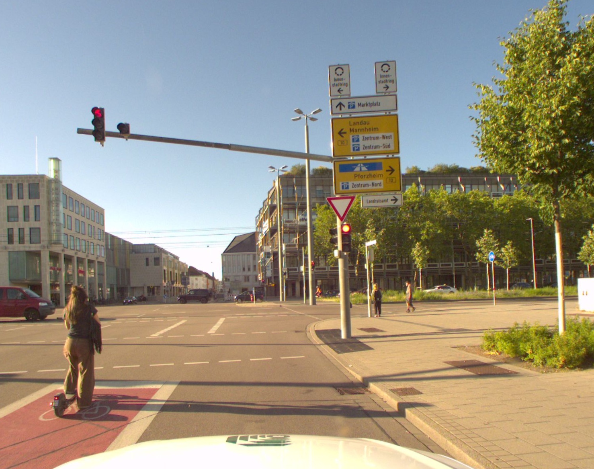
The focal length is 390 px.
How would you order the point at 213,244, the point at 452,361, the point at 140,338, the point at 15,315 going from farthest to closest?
1. the point at 213,244
2. the point at 15,315
3. the point at 140,338
4. the point at 452,361

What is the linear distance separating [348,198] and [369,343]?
4.12 m

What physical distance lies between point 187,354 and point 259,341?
2.57 m

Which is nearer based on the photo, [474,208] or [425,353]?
[425,353]

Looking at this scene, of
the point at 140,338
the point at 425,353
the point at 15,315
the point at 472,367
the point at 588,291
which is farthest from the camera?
the point at 15,315

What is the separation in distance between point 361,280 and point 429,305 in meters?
46.0

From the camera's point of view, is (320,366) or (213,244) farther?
(213,244)

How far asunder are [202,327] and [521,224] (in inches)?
2412

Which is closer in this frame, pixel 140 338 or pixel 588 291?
pixel 140 338

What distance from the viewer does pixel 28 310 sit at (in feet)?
64.1

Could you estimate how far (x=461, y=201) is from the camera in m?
58.8

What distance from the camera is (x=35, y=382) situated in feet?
19.0

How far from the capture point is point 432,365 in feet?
22.7

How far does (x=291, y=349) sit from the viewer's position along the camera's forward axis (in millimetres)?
9207

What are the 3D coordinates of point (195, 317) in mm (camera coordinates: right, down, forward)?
(-5607, 4438, 20407)

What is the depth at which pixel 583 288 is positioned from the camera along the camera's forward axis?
57.6 feet

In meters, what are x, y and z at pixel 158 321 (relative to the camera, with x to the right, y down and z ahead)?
(-6.89, 4.22, 18.27)

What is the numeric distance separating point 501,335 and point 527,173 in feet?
9.94

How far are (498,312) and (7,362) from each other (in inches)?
722

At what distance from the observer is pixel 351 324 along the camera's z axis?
14766mm

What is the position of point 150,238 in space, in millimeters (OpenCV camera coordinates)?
(-13873, 316, 35677)

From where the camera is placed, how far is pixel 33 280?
5908 centimetres

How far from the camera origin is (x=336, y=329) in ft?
44.0
